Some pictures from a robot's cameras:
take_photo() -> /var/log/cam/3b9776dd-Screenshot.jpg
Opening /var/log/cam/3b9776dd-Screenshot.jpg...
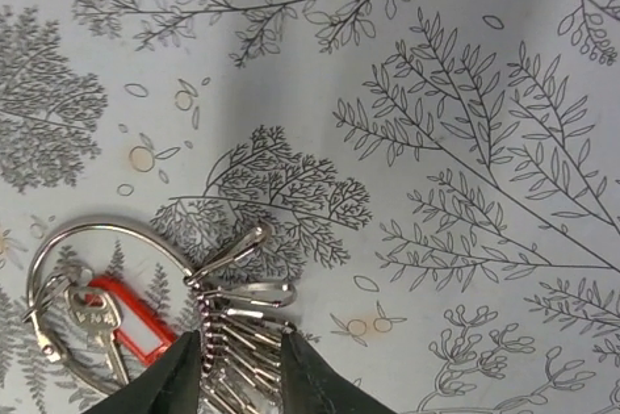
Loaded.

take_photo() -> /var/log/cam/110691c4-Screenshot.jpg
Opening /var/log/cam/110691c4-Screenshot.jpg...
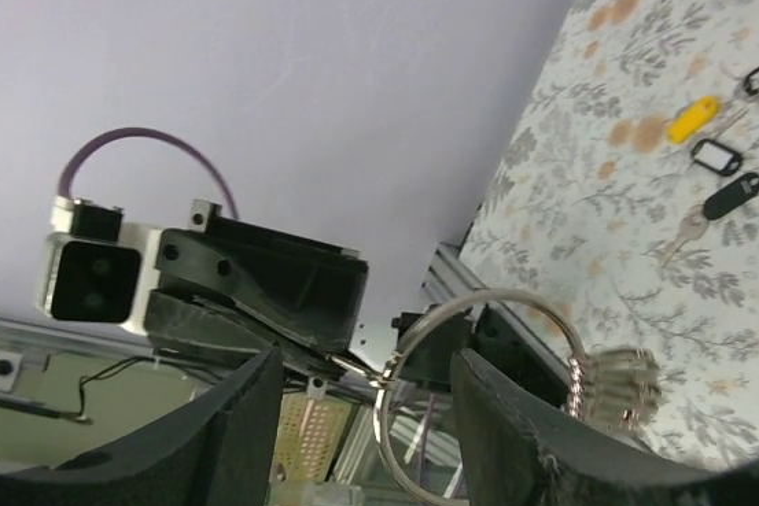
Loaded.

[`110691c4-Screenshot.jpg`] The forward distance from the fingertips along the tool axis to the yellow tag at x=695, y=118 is three hundred twenty-six millimetres.
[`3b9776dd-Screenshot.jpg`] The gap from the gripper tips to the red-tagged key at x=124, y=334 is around seventy-eight millimetres.
